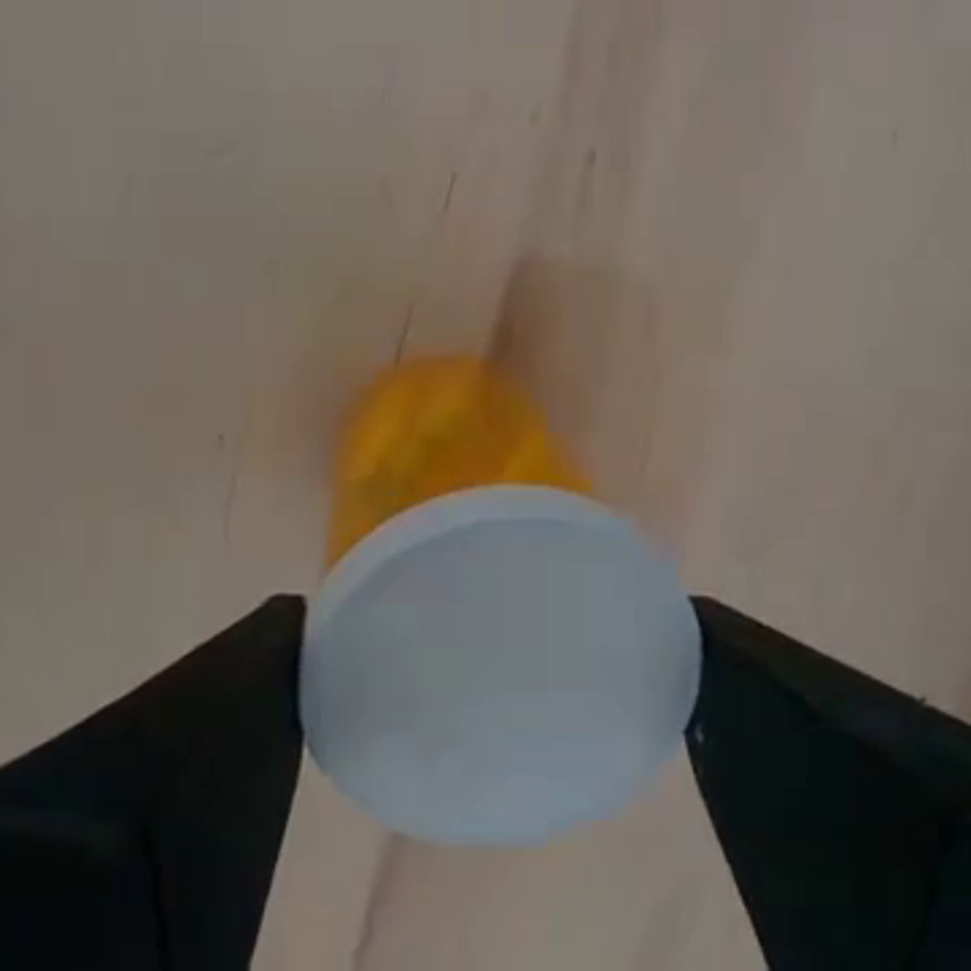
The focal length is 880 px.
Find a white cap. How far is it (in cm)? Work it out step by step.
Pixel: (497, 667)
Edge pixels: (300, 664), (699, 664)
Span in pixels = 699 − 300 = 399 px
Real span ≈ 4.2 cm
Depth = focal length × real span ÷ span in pixels = 880 × 4.2 ÷ 399 = 9.3 cm
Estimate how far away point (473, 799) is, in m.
0.09
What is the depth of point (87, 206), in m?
0.14
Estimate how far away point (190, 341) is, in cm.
14.7
